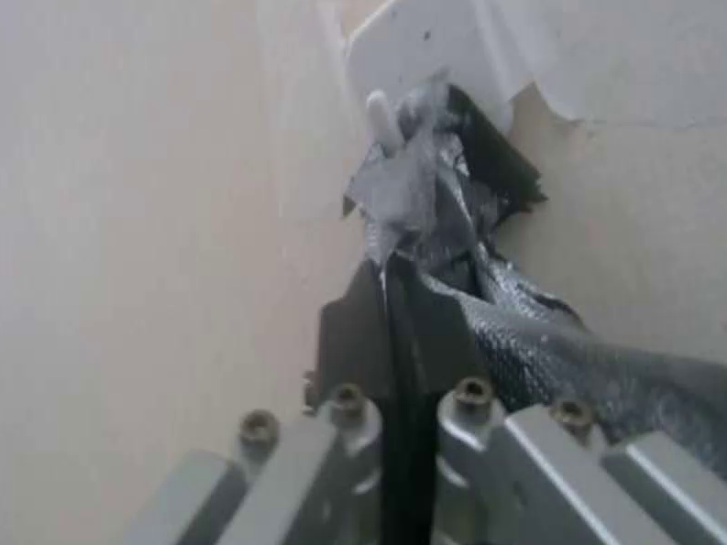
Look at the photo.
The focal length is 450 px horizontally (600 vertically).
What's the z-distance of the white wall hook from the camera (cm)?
15.1 cm.
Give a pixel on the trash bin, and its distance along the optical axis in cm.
Not in frame.
